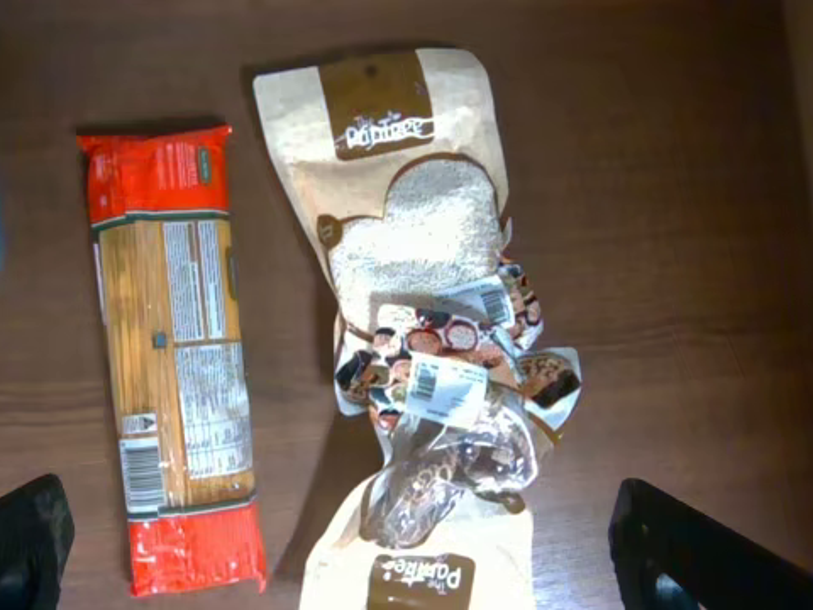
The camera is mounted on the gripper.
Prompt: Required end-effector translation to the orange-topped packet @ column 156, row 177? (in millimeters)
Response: 117 mm left, 1 mm up, 270 mm forward

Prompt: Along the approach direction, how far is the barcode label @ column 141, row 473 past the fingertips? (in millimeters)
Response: 185 mm

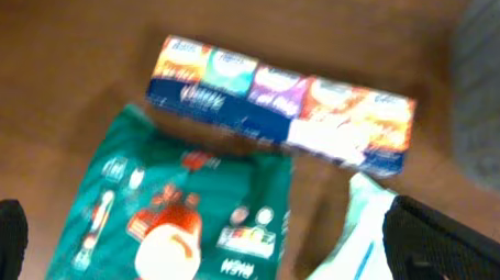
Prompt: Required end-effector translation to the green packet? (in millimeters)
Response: 30 mm left, 174 mm down, 164 mm forward

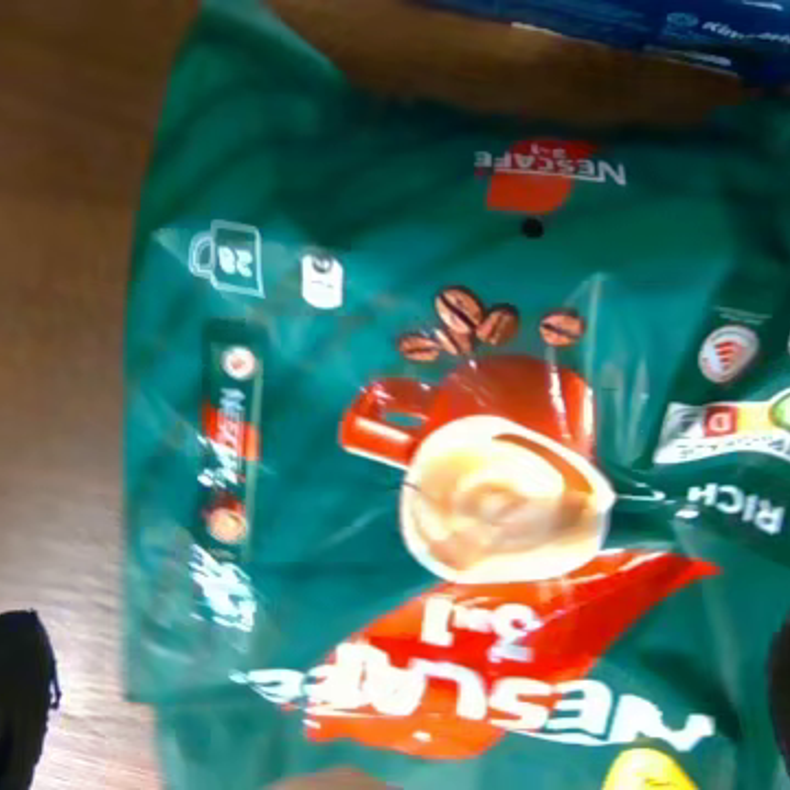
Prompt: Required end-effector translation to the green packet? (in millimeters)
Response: 24 mm right, 8 mm up, 91 mm forward

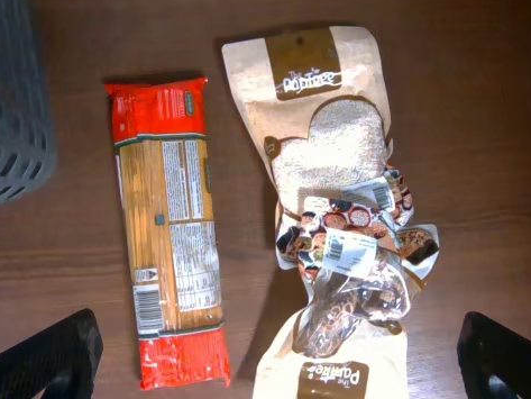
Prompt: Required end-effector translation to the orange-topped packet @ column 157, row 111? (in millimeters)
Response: 117 mm left, 1 mm up, 270 mm forward

